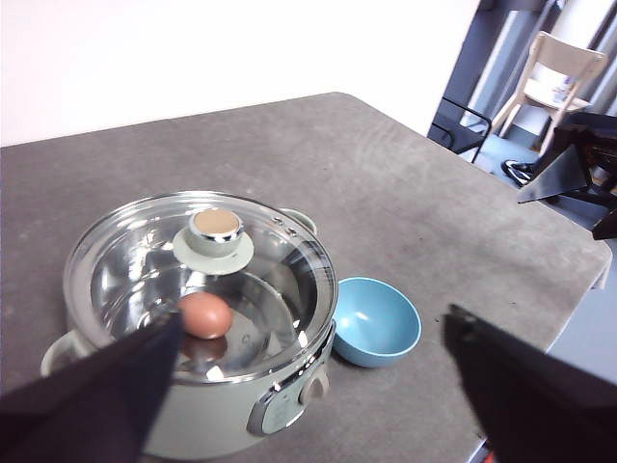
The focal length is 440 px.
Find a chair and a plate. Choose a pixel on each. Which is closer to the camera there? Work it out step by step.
Chair: pixel (559, 72), depth ~ 261.8 cm
Plate: pixel (375, 321), depth ~ 56.1 cm
Comparison: 56.1 < 261.8
Closer: plate
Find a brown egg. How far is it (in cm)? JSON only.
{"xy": [203, 315], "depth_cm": 43.8}
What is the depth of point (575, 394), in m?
0.081
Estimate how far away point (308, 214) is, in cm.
73.8
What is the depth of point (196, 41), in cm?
85.3
